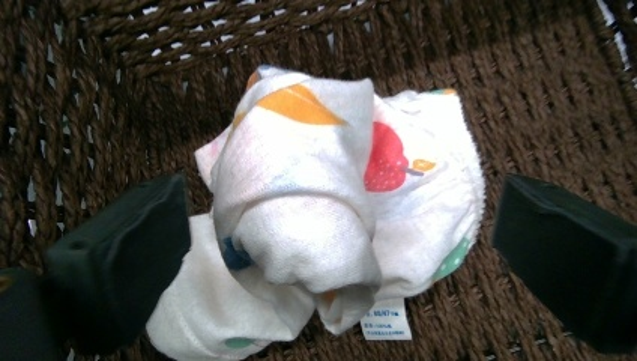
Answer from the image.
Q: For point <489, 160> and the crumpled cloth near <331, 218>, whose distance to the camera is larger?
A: point <489, 160>
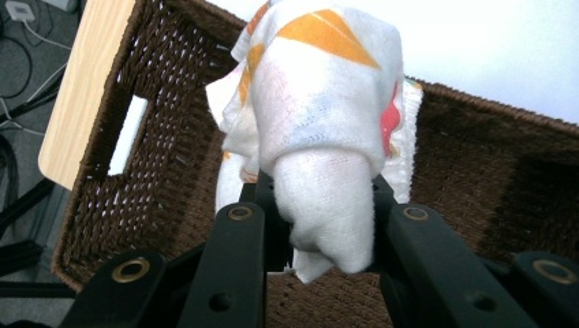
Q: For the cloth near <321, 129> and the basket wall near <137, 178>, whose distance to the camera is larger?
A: the basket wall
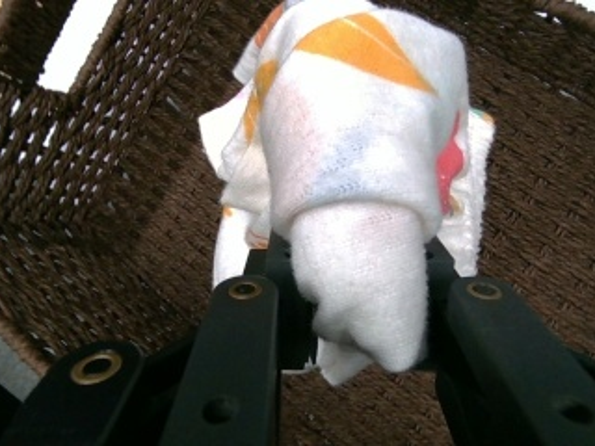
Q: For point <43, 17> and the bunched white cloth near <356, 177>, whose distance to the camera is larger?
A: point <43, 17>
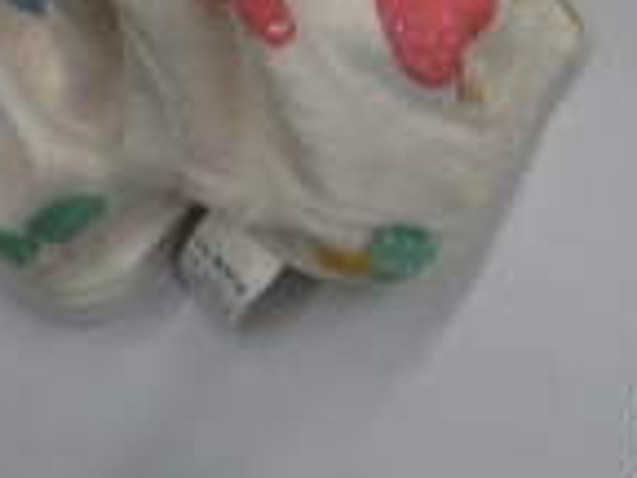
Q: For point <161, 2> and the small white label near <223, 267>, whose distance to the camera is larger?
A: the small white label near <223, 267>
